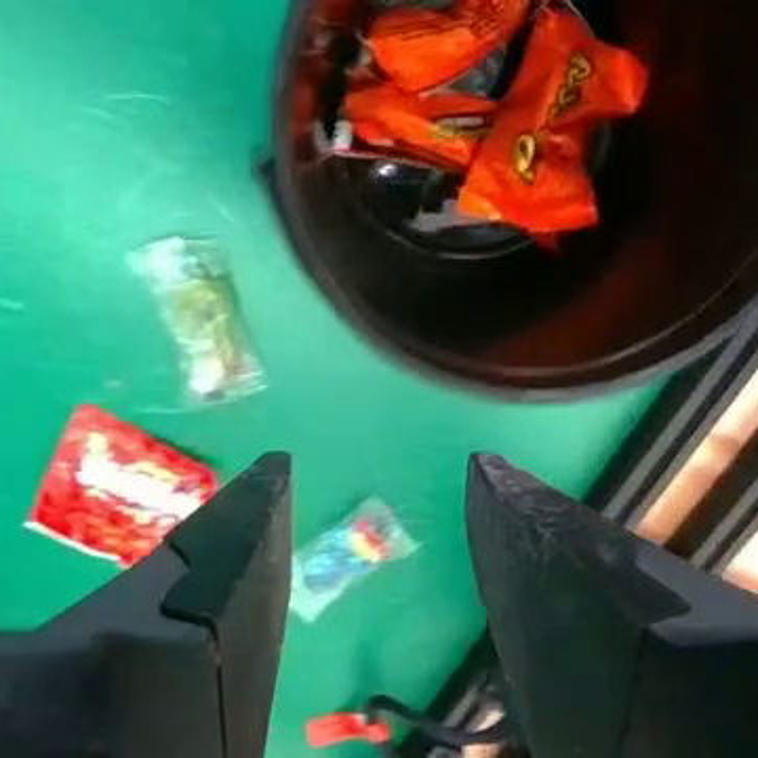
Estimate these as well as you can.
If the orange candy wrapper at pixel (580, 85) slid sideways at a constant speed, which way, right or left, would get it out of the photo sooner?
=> Right.
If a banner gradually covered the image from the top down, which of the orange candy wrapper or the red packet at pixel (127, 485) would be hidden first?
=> The orange candy wrapper.
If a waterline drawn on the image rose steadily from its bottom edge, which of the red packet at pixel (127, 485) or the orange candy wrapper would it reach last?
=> The orange candy wrapper.
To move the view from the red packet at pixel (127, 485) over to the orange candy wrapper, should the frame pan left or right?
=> Right.
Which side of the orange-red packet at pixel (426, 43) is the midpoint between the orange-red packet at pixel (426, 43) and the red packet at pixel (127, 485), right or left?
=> Left.
